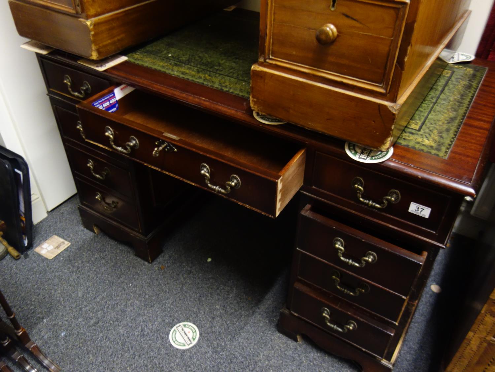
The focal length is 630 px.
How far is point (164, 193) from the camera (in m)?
1.966
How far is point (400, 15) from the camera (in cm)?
114.7
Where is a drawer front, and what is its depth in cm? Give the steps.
Location: (187, 164)
Edge pixels: (80, 117), (276, 200)
Apparent size = sqrt((276 - 80)**2 + (200 - 117)**2) = 213 px
True size ~ 47.5 cm
Distance = focal length * true size / apparent size = 630 * 47.5 / 213 = 140.5 cm
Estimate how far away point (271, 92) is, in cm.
132.7
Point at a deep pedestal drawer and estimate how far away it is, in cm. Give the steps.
Location: (358, 252)
Edge pixels: (300, 226), (415, 277)
Apparent size = sqrt((415 - 300)**2 + (277 - 226)**2) = 126 px
True size ~ 29.2 cm
Distance = focal length * true size / apparent size = 630 * 29.2 / 126 = 146.0 cm
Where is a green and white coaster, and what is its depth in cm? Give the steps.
Location: (367, 153)
Edge pixels: (345, 150), (391, 155)
Apparent size = sqrt((391 - 345)**2 + (155 - 150)**2) = 46 px
True size ~ 9.5 cm
Distance = focal length * true size / apparent size = 630 * 9.5 / 46 = 130.1 cm
